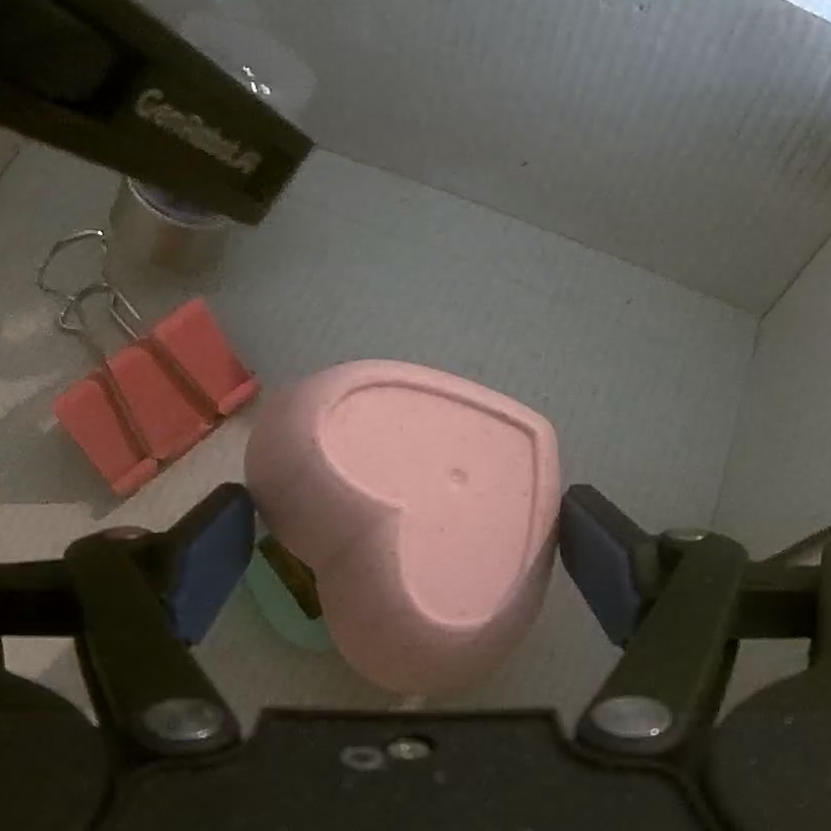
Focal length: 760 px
open gripper how much for the pastel pink heart-shaped box?
A) 3 centimetres B) 10 centimetres C) 1 centimetre D) 5 centimetres
D)
what is distance between the pastel pink heart-shaped box at column 428, row 525 and the coral-red binder clip at column 158, row 393
A) 23 centimetres B) 10 centimetres
B)
For this photo, is the coral-red binder clip or the pastel pink heart-shaped box closer to the camera?
A) the pastel pink heart-shaped box B) the coral-red binder clip
A)
